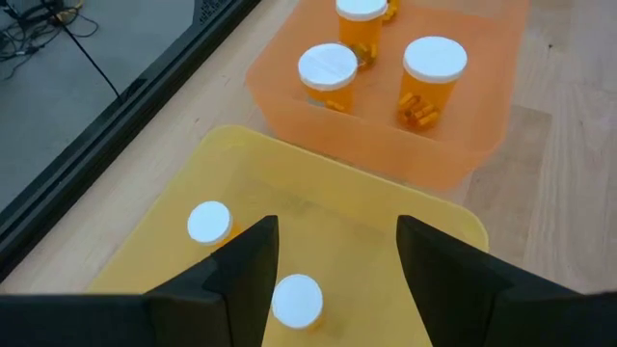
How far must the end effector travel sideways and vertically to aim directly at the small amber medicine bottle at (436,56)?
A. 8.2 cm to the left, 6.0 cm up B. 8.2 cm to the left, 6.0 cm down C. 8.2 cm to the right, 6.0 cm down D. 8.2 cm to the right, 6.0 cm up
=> D. 8.2 cm to the right, 6.0 cm up
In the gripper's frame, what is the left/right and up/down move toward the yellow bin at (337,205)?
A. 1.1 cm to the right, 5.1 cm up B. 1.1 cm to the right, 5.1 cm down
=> B. 1.1 cm to the right, 5.1 cm down
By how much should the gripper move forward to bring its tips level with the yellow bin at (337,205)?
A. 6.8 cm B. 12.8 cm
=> B. 12.8 cm
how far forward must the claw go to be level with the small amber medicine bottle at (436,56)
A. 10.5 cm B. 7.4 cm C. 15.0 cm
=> C. 15.0 cm
